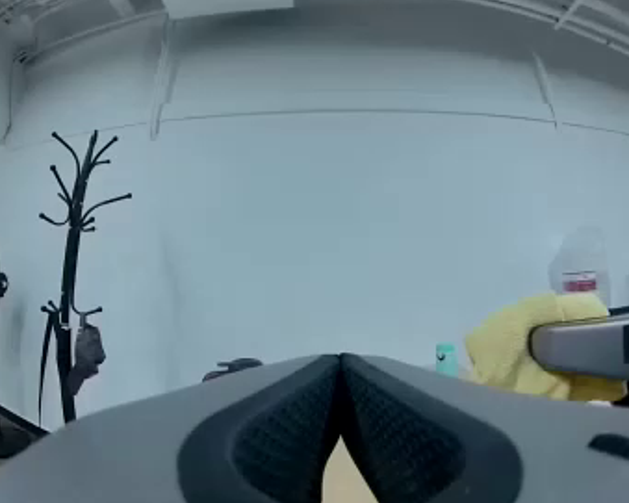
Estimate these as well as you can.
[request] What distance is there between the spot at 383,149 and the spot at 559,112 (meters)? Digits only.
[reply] 1.501
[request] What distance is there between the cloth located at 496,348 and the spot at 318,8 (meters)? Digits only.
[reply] 2.500
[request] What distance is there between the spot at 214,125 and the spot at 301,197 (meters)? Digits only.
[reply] 0.757
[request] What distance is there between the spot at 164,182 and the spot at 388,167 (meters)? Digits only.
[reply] 1.357
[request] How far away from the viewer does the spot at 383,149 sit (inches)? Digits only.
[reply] 60.6
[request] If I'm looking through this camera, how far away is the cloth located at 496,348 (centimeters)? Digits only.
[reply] 15.2
